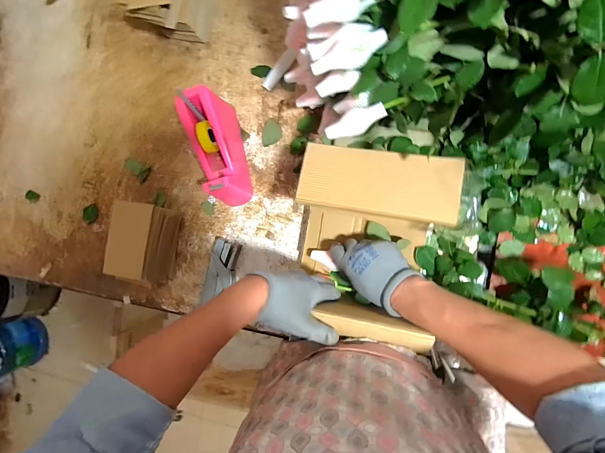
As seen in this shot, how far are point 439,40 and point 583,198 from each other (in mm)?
377

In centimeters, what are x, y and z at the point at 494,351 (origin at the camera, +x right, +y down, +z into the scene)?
(20.1, 13.1, 32.0)

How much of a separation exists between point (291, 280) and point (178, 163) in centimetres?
40.1

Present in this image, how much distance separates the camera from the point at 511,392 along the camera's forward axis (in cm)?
30.9

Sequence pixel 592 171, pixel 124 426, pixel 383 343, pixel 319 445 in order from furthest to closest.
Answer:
pixel 592 171 > pixel 383 343 > pixel 124 426 > pixel 319 445

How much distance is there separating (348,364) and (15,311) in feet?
4.936

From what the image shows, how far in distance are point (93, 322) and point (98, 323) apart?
2.9 cm

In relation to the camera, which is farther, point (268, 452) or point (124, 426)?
point (124, 426)

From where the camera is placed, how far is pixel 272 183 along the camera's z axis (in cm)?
60.1

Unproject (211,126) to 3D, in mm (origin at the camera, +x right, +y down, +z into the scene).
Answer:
(-158, -173, 530)

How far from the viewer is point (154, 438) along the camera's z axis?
1.001 feet

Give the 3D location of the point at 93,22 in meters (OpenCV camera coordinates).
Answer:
(-0.455, -0.446, 0.666)

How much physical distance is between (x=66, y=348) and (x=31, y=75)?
141.2cm

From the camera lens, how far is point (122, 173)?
64.9 cm

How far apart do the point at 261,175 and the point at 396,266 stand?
31.5 centimetres

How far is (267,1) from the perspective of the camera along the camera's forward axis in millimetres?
596

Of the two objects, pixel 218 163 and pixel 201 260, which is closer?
pixel 218 163

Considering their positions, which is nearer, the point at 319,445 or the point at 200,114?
the point at 319,445

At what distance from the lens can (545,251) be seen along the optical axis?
1.735 feet

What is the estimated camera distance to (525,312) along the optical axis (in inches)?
18.78

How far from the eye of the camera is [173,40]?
632 millimetres

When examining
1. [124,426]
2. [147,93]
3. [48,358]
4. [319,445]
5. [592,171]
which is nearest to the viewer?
[319,445]

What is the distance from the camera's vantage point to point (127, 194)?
0.645m
